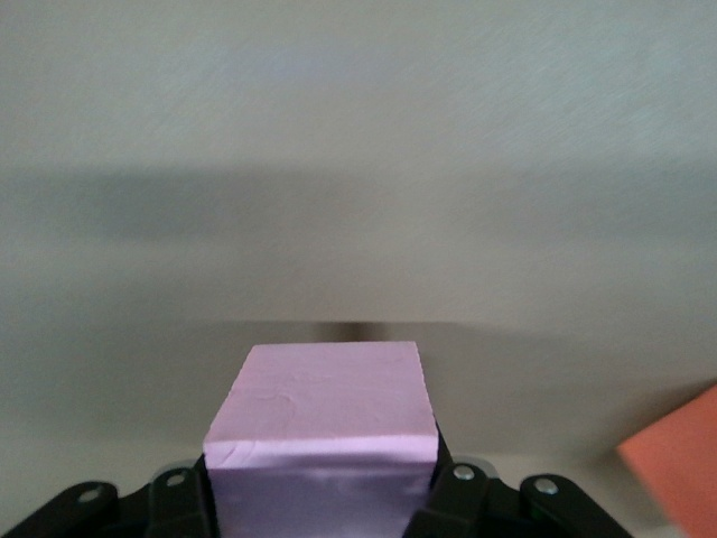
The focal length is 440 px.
<question>What's the camera's distance to the pink block @ (324, 432)?</question>
<answer>approximately 11.4 cm</answer>
<question>Tell me how far it is between the point at (664, 102) and the orange block @ (678, 465).</question>
<answer>approximately 14.6 cm</answer>
<question>How far into the scene is the orange block @ (678, 465), counting from the camera?</question>
<answer>approximately 17.5 cm</answer>
<question>Check whether the point at (413, 144) lies at a greater depth than the point at (578, 517).</question>
<answer>yes</answer>
<question>What's the range from the camera to the point at (683, 443)?</question>
<answer>approximately 18.1 cm</answer>
